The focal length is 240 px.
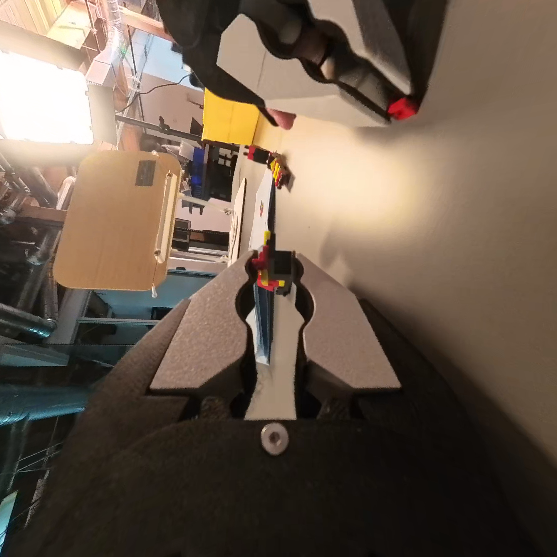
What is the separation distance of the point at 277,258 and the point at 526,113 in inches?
3.85

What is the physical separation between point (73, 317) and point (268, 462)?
4427mm

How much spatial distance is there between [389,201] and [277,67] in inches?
3.34

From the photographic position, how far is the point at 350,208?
137mm

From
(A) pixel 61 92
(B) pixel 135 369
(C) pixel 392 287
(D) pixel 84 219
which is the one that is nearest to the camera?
(B) pixel 135 369

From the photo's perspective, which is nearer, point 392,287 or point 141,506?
point 141,506

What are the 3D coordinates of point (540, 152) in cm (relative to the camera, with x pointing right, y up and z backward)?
(6.7, 3.2, -6.0)

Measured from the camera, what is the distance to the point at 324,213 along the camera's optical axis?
168mm

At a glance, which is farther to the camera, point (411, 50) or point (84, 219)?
point (84, 219)

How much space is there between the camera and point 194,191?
2.561 m

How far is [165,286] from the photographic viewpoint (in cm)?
442.0

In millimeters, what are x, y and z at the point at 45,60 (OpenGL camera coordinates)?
(-655, 612, -661)

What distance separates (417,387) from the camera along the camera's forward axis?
0.065 meters

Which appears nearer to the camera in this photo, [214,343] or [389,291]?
[214,343]

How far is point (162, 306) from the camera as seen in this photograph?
4763mm

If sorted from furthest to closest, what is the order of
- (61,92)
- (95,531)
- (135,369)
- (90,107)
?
1. (90,107)
2. (61,92)
3. (135,369)
4. (95,531)

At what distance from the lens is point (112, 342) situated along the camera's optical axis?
447.4cm

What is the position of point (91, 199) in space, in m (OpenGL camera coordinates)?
(-0.429, 0.181, -0.542)

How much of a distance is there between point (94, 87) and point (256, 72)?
103.6 centimetres

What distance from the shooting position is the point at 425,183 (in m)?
0.091

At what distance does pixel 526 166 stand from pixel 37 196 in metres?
4.051

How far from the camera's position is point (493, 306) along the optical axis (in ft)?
0.219

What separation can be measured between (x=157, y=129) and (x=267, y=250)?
105.6 centimetres
